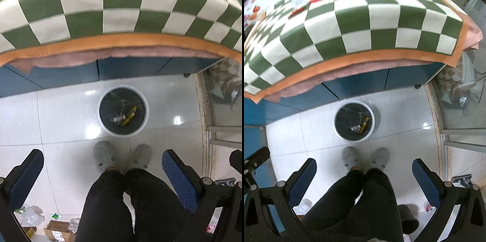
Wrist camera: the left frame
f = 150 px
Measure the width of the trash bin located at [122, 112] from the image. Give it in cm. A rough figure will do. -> about 24 centimeters
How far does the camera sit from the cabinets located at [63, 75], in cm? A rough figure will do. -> about 67 centimeters
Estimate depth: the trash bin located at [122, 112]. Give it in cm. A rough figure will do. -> about 82 centimeters
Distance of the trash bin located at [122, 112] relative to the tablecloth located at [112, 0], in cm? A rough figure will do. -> about 65 centimeters
